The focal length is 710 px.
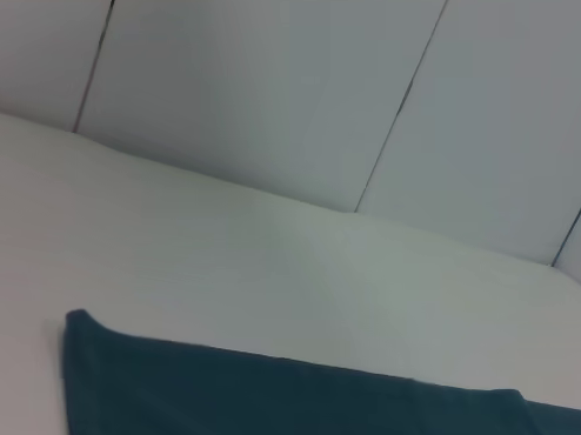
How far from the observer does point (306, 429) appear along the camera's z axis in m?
0.431

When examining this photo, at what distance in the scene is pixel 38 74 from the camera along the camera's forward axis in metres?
0.781

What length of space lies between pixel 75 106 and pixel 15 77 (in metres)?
0.069

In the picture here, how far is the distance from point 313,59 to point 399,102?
0.140 meters

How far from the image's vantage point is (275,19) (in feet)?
2.758

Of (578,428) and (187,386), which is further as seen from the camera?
(578,428)

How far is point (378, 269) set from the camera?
78.9cm

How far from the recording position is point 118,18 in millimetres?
782

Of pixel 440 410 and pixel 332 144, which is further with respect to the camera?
pixel 332 144

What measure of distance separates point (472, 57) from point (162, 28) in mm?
413

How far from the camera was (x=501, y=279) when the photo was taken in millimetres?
964

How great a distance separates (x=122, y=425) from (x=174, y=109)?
52.8 centimetres

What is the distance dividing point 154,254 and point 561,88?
0.697 metres

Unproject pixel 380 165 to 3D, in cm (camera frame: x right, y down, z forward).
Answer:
(12.2, -7.1, 97.0)

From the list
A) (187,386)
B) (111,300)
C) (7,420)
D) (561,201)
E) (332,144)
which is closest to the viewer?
(7,420)

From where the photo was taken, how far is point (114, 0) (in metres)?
0.775

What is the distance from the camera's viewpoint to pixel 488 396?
0.580m

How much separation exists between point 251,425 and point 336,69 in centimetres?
57.3

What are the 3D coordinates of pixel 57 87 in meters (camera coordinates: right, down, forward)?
(-0.258, -0.144, 0.793)

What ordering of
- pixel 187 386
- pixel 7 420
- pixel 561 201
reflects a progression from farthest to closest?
pixel 561 201 > pixel 187 386 > pixel 7 420

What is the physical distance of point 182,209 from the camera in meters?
0.729

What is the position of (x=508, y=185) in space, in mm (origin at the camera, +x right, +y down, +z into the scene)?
(322, -48, 1069)

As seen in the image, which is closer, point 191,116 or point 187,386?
point 187,386
